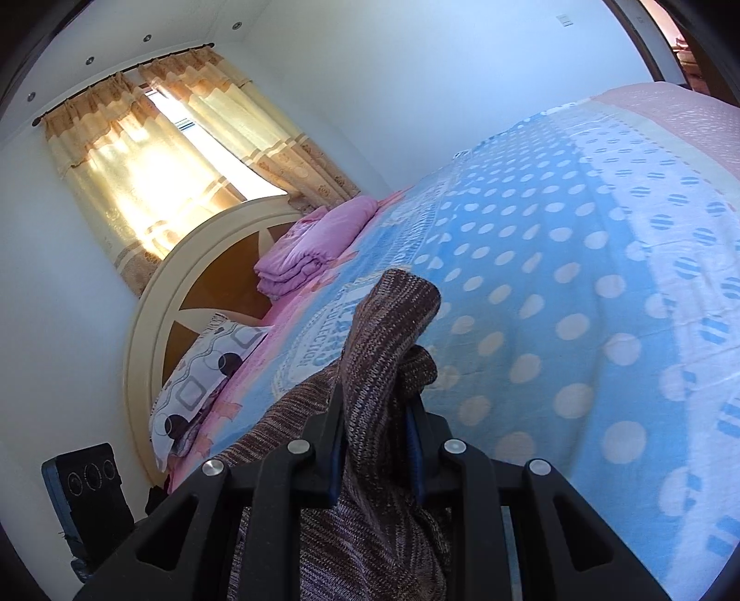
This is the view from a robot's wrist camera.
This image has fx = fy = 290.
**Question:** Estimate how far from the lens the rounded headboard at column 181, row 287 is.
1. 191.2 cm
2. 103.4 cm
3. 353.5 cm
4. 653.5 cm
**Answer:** 2. 103.4 cm

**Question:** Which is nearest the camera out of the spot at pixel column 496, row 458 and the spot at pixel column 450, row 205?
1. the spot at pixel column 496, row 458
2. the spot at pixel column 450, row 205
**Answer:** 1. the spot at pixel column 496, row 458

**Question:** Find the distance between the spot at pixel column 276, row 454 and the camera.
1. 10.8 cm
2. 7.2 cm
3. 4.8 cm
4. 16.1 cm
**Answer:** 2. 7.2 cm

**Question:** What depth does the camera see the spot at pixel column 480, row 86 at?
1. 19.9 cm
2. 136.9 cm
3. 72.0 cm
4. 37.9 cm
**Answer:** 2. 136.9 cm

